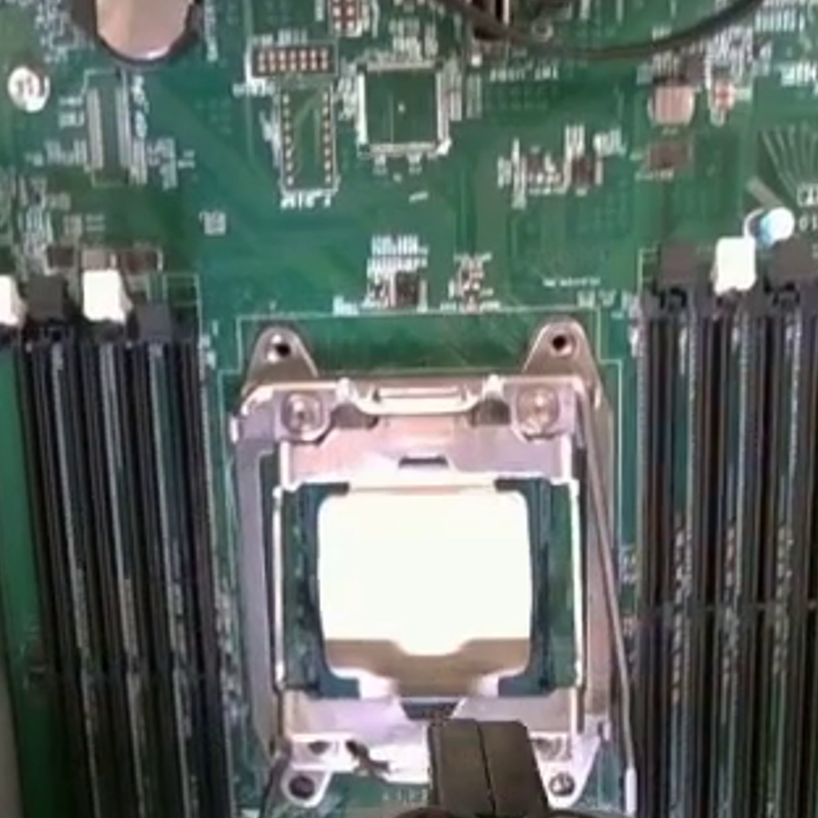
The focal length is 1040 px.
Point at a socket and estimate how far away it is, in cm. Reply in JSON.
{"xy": [279, 436], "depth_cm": 20.7}
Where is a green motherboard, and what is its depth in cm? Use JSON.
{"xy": [454, 190], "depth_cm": 20.2}
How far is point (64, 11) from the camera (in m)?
0.20
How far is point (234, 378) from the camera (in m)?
0.21
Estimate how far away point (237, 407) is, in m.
0.21
